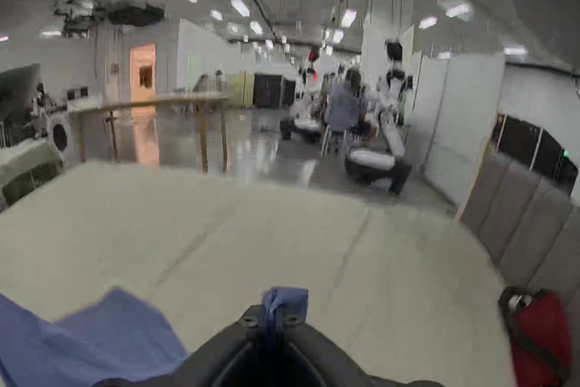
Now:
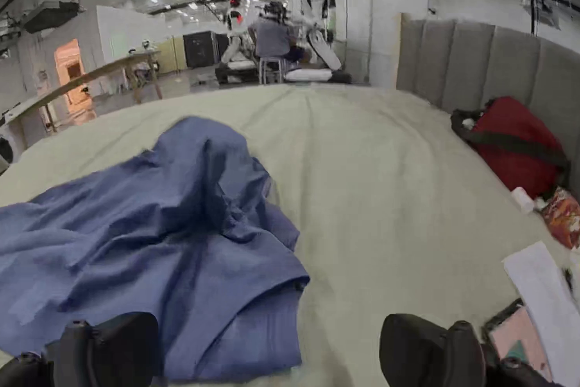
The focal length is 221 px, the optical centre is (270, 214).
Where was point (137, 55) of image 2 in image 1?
[210, 96]
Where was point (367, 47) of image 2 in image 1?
[431, 134]
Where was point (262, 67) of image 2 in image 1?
[327, 134]
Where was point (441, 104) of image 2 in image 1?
[498, 261]
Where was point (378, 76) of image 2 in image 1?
[433, 167]
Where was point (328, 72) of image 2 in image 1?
[391, 159]
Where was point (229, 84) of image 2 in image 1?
[291, 142]
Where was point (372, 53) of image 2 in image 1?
[434, 142]
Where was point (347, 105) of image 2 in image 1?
[419, 263]
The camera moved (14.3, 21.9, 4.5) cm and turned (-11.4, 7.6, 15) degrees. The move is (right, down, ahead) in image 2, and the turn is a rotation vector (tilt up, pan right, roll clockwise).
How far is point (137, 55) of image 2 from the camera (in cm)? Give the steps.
In image 1: (210, 96)
Lens distortion: too large to triangulate
Estimated depth ≈ 121.1 cm
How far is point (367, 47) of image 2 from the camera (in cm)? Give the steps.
In image 1: (431, 134)
Lens distortion: too large to triangulate
Estimated depth ≈ 228.1 cm
